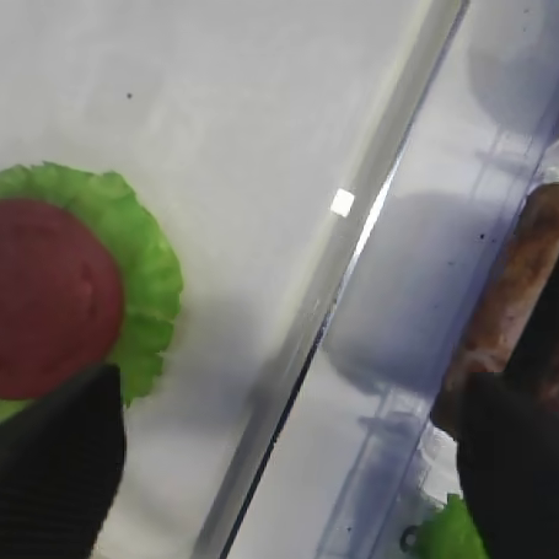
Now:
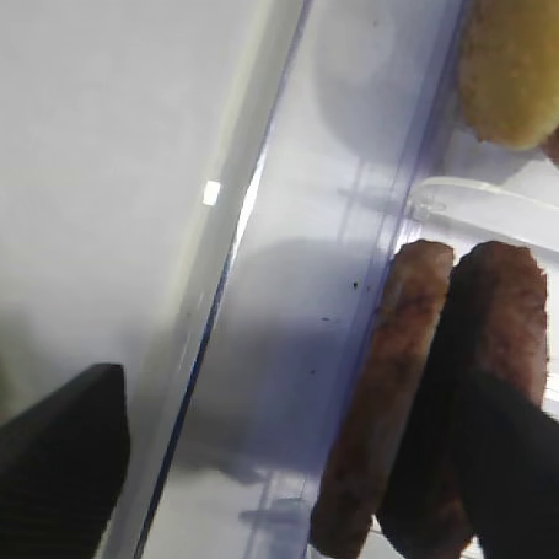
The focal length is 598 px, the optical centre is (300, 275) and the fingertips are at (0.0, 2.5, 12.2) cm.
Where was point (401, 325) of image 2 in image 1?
[537, 236]
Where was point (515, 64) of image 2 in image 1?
out of view
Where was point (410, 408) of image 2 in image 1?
[537, 303]
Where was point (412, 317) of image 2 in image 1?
[546, 230]
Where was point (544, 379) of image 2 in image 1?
out of view
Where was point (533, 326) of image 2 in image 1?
out of view
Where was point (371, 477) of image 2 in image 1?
[500, 349]
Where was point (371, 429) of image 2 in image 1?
[503, 312]
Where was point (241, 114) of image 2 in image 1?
[400, 79]
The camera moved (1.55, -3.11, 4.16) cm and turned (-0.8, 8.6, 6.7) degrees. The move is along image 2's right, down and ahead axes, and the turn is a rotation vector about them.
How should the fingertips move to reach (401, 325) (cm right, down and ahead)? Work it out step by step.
In image 1: (537, 236)
Lens distortion: small
With the camera's turn undone = (537, 236) rotated by (0.8, -8.6, -6.7) degrees = (432, 208)
Parallax in y = 208 − 325 = -117 px
Pixels from centre = 208 − 275 = -67 px
Depth = (focal length × move down − pixels from centre × move ahead) ÷ parallax = (598 × (-3.11) − (-67) × 4.16) ÷ (-117) = (-1859.78 − (-278.72)) ÷ (-117) = -1581.06 ÷ (-117) = 13.5 cm
Right of the camera = (x − centre x) × depth ÷ focal length = (401 − 300) × 13.5 ÷ 598 = 2.3 cm
Down from the camera = (y − centre y) × depth ÷ focal length = (325 − 275) × 13.5 ÷ 598 = 1.1 cm
Offset = (right, down, depth) − fingertips = (2.3, 1.1, 13.5) − (0.0, 2.5, 12.2) = (2.3, -1.4, 1.3) cm
Between the fingers? no
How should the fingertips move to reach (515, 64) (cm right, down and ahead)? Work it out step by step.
In image 1: out of view, so can't triangulate
Depth ≈ 15.2 cm
Right of the camera = (x − centre x) × depth ÷ focal length = (515 − 300) × 15.2 ÷ 598 = 5.5 cm
Down from the camera = (y − centre y) × depth ÷ focal length = (64 − 275) × 15.2 ÷ 598 = -5.4 cm
Offset = (right, down, depth) − fingertips = (5.5, -5.4, 15.2) − (0.0, 2.5, 12.2) = (5.5, -7.9, 3.0) cm
Between the fingers? no
